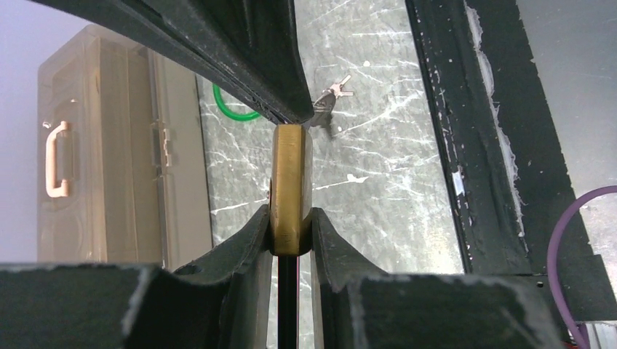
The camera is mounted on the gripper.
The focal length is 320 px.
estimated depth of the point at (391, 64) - 18.2 inches
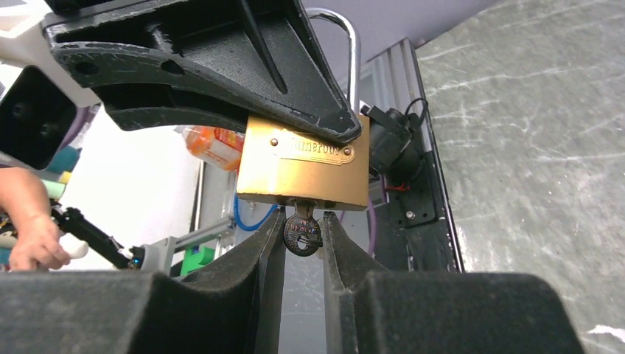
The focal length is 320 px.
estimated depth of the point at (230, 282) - 2.5 inches
